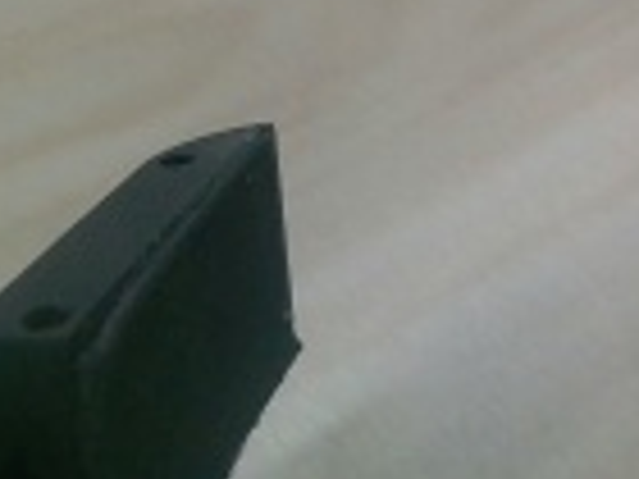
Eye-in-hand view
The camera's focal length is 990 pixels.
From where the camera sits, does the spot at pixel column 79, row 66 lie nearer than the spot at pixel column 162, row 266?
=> Nope.
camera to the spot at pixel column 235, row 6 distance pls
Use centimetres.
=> 18.5
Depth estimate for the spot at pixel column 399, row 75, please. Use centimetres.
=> 17.8
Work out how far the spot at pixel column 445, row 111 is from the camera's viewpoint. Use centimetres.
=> 17.5
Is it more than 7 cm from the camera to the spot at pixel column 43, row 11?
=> Yep.
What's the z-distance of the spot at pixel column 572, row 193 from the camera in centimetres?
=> 16.8
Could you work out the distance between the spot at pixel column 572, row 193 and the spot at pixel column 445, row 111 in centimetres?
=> 2.7
